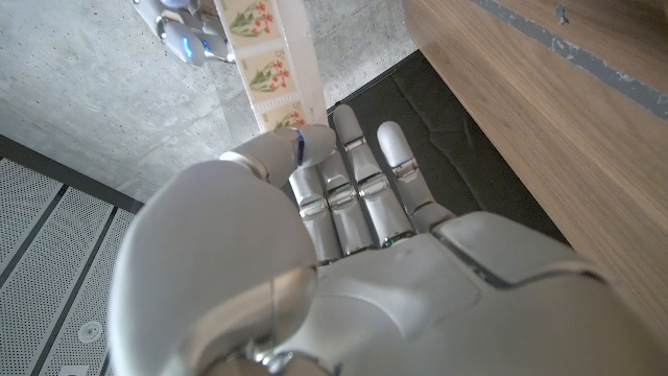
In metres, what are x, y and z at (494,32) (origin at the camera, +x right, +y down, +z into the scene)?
(0.263, -0.236, 0.370)

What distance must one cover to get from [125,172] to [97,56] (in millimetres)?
544

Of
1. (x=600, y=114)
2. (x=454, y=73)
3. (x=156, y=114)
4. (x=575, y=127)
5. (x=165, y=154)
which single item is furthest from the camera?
(x=165, y=154)

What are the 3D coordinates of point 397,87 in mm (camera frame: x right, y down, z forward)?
(235, -339, 801)

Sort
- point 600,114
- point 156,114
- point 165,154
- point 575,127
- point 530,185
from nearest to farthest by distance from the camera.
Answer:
point 600,114 → point 575,127 → point 530,185 → point 156,114 → point 165,154

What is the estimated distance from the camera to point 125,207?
1.23 metres

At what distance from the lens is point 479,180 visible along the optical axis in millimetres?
506

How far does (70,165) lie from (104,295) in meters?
0.57

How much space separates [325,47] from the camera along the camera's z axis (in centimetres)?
85.7

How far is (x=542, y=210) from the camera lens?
434 mm

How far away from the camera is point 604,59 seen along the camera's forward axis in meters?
0.23

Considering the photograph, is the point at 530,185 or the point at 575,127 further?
the point at 530,185

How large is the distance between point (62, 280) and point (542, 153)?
62.04 inches

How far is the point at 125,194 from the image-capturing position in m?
1.25

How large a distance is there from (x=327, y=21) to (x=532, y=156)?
72.8cm

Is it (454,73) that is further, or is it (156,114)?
(156,114)

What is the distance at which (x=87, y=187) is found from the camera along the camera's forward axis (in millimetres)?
1124

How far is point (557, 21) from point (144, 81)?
113.5 cm

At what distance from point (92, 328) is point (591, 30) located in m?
1.56

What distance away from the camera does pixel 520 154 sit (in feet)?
1.40

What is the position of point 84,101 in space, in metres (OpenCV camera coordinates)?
(-0.932, -0.323, 0.884)

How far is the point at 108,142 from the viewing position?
40.08 inches
